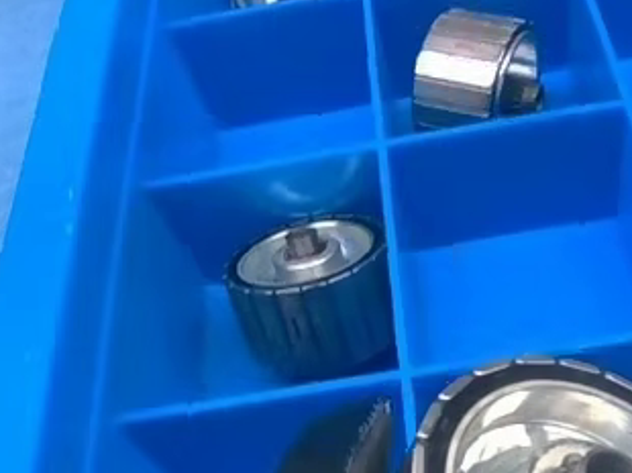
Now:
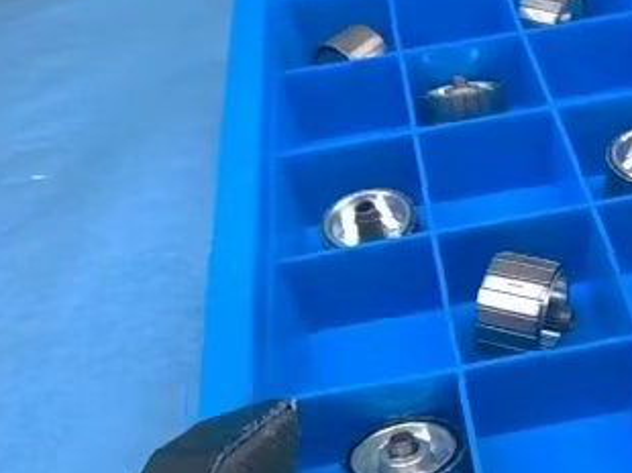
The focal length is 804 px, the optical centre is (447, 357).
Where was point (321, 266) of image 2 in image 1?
[219, 30]
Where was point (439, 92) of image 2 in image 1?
out of view
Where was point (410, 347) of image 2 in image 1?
[337, 142]
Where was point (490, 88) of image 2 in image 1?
out of view
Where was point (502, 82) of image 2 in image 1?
out of view
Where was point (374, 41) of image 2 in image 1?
out of view
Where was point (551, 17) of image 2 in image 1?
out of view
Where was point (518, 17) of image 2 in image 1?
out of view
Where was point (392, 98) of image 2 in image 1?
out of view
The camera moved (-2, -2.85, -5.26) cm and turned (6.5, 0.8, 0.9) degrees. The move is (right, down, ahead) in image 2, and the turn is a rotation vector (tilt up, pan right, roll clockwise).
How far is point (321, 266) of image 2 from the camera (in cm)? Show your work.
Match in image 1: (219, 30)
Lens distortion: small
Without the rotation = (219, 30) rotated by (-6.5, -0.8, -0.9) degrees = (211, 134)
Shift in y = 134 − 266 = -132 px
Pixels from centre = 134 − 357 = -223 px
Depth = (focal length × move down − pixels from centre × move ahead) / shift = (804 × (-2.85) − (-223) × (-5.26)) / (-132) = (-2291.4 − 1172.98) / (-132) = -3464.38 / (-132) = 26.2 cm
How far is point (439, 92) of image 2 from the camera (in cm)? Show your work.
Match in image 1: out of view, so can't triangulate
Estimated depth ≈ 31.7 cm
